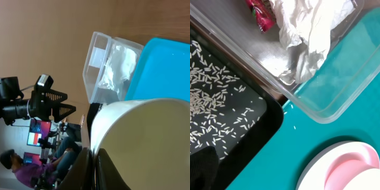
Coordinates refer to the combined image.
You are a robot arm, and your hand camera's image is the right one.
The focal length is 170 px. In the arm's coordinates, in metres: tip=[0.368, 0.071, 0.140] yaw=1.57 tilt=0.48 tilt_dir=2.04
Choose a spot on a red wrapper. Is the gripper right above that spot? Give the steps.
Red wrapper: pixel (260, 13)
Spot straight below the gripper: (252, 95)
Error right in the picture: about 0.006 m
Error up in the picture: about 0.093 m
Picture right, in the arm's axes = (cos(yaw), sin(yaw)) = (cos(1.57), sin(1.57)) = (0.001, 1.000)
Picture up, in the arm's axes = (-sin(yaw), cos(yaw)) = (-1.000, 0.001)
Move = error right * picture right + error up * picture up = 0.006 * (0.001, 1.000) + 0.093 * (-1.000, 0.001) = (-0.093, 0.006) m
New position = tip + move = (0.368, 0.071) + (-0.093, 0.006) = (0.275, 0.077) m
Length of the move = sqrt((-0.093)^2 + 0.006^2) = 0.093 m
Lined up (within 0.02 m)? 0.093 >= 0.02, so no
